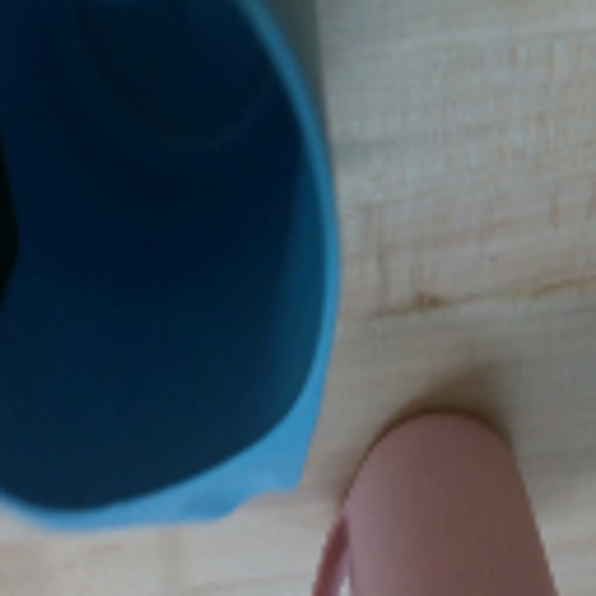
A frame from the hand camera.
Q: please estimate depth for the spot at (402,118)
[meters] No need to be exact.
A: ~0.17 meters.
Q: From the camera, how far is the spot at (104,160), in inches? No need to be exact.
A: ~6 inches.
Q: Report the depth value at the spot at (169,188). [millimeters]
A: ~157 millimeters.
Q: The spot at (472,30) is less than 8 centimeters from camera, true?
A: Nope.
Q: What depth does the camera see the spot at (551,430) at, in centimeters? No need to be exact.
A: ~22 centimeters.
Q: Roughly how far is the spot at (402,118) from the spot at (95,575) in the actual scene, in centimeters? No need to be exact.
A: ~19 centimeters.
